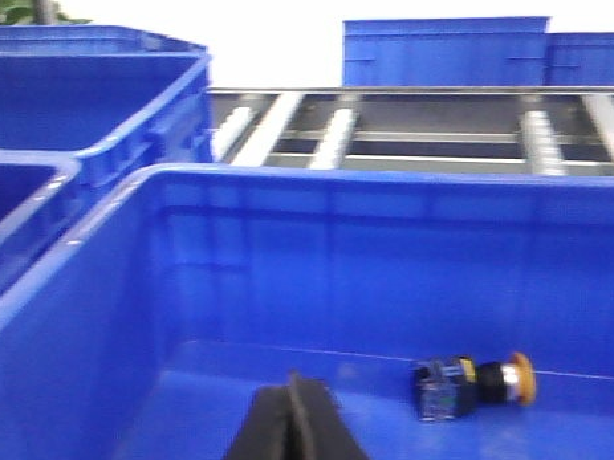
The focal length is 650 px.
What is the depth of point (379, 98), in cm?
103.2
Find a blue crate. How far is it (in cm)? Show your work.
Location: (486, 51)
Edge pixels: (345, 51), (544, 51)
Apparent size = 544 - 345 = 199 px
Real size ~ 34.5 cm
Distance = focal length * real size / apparent size = 650 * 34.5 / 199 = 112.7 cm
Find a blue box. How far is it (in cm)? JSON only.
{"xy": [73, 115], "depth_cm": 80.7}
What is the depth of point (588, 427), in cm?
43.3
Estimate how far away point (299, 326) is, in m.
0.507
